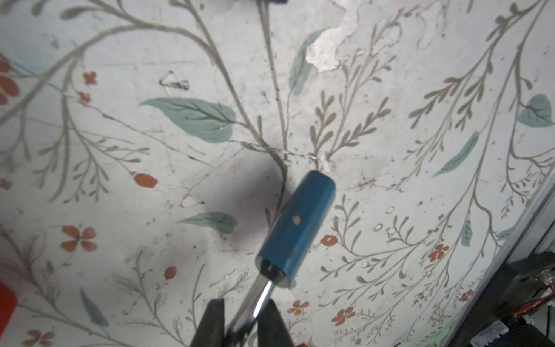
1. checking depth order, point (440, 72) or point (150, 121) nearer the camera?
point (150, 121)
2. Do you think point (147, 78) or point (267, 121) is closer to the camera?
point (147, 78)
3. distance from camera to point (19, 129) in centimeters? Digits only.
6.6
